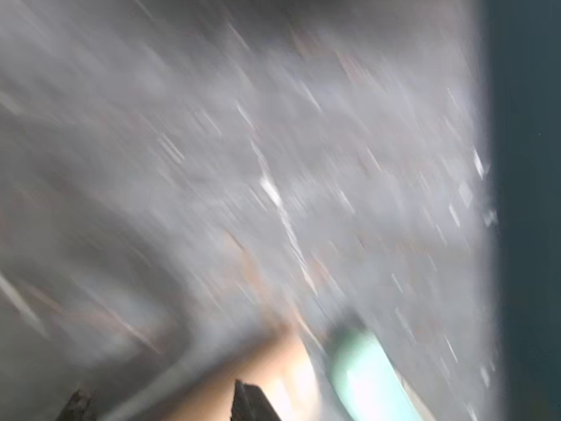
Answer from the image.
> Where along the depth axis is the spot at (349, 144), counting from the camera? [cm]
Looks like 15.2 cm.
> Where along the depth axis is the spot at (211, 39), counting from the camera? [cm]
Looks like 10.9 cm.
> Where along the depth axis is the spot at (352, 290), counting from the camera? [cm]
Looks like 15.6 cm.
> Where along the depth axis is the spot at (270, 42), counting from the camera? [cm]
Looks like 12.4 cm.
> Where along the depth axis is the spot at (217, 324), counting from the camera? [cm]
Looks like 11.5 cm.
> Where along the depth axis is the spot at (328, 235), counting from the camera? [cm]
Looks like 14.6 cm.
